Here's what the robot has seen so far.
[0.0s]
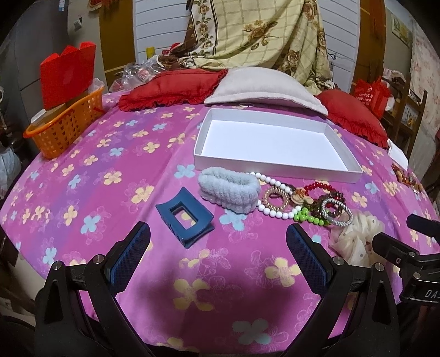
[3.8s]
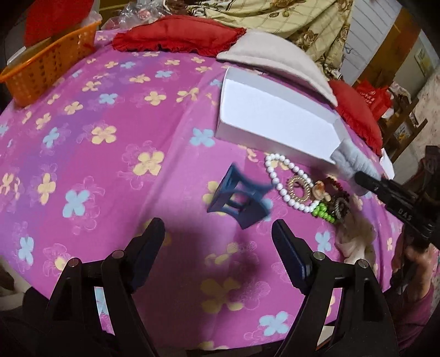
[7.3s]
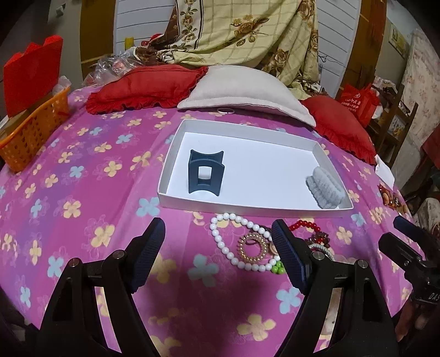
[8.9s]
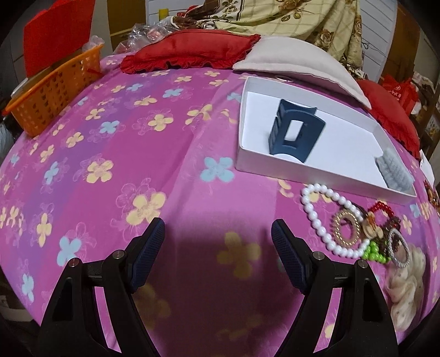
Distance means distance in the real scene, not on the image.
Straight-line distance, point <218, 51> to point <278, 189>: 413 mm.
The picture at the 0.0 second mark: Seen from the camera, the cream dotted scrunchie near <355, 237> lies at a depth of 152 mm.
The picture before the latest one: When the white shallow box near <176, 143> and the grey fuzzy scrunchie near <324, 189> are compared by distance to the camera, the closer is the grey fuzzy scrunchie.
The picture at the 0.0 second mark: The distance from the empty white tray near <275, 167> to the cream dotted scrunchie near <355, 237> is 166 mm.
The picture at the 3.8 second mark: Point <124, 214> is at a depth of 156 mm.
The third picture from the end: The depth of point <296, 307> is 147 mm.
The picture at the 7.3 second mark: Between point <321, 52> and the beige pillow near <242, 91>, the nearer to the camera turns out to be the beige pillow near <242, 91>.
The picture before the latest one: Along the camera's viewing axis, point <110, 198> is 231 mm out.
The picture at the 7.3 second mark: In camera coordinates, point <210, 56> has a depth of 759 mm.
